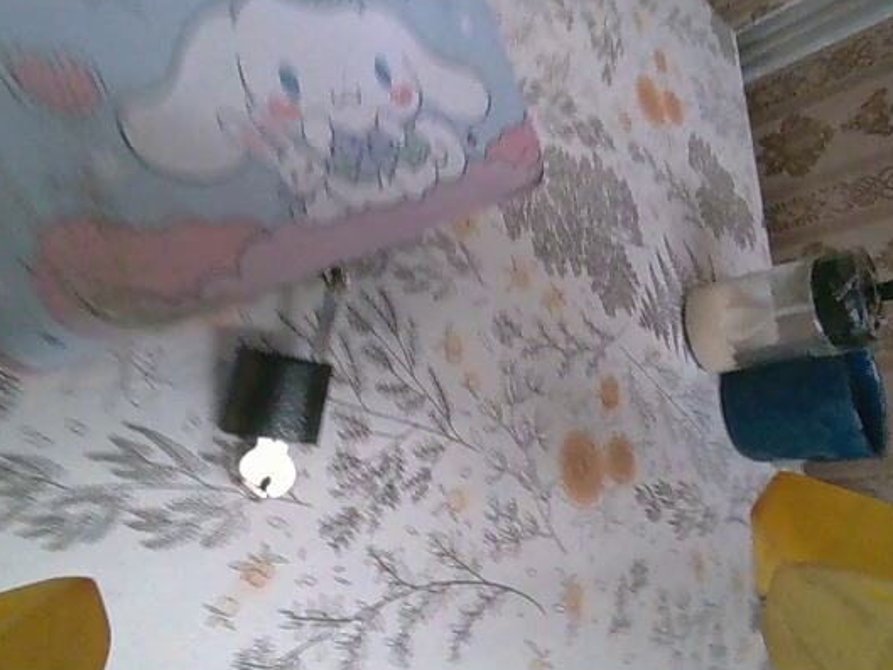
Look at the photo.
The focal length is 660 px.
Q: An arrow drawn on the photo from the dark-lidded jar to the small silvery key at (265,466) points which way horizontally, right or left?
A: left
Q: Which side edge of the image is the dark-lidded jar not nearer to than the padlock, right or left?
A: left
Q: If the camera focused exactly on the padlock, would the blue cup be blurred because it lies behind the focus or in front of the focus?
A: behind the focus
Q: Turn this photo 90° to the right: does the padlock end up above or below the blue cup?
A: above
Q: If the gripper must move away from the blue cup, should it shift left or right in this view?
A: left
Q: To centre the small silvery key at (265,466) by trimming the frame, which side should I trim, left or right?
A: right
